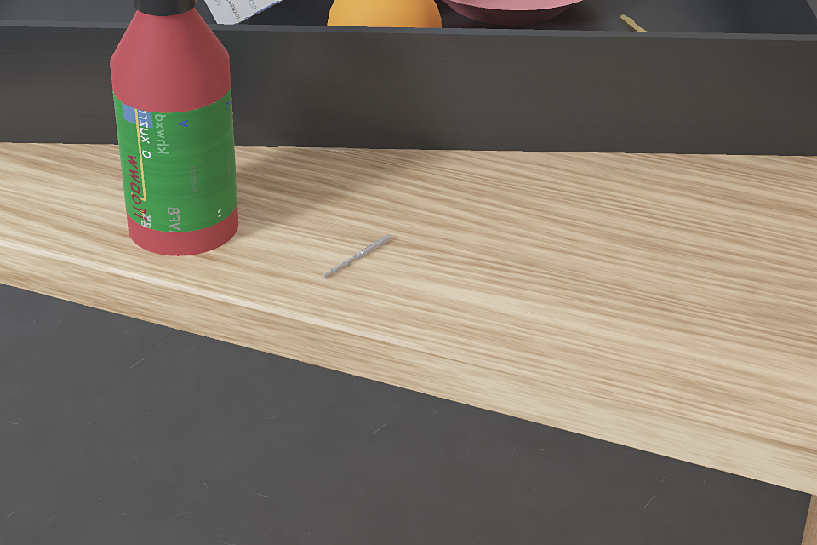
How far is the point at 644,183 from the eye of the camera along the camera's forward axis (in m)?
0.815

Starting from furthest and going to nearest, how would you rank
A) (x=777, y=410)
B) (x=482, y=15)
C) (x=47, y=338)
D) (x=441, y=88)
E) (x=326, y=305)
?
(x=47, y=338), (x=482, y=15), (x=441, y=88), (x=326, y=305), (x=777, y=410)

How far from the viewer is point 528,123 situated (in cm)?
83.1

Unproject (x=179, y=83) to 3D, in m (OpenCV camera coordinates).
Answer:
(-0.111, -0.092, 0.689)

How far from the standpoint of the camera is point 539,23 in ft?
3.223

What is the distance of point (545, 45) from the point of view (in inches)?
31.61

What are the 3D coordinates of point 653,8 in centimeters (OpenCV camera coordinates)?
(17.4, -18.8, 100.7)

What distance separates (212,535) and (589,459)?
0.425 meters

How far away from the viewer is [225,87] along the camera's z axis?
71.0cm

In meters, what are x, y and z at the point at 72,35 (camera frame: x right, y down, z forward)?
(-0.189, -0.133, 0.799)

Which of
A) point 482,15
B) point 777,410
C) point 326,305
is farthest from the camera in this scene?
point 482,15

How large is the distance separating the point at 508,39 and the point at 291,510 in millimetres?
826

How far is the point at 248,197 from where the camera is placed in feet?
2.602

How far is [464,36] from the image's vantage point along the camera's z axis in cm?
80.0

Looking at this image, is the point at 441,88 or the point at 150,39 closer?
the point at 150,39

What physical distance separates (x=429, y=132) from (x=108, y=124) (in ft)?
0.617

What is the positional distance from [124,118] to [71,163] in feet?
0.409

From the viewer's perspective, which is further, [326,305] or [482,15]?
[482,15]

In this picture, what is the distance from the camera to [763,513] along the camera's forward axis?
1520mm

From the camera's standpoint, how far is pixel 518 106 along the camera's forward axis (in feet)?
2.708

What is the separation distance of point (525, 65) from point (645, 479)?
33.37 inches

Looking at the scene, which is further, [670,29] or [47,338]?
[47,338]

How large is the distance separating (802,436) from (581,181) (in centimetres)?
23.1
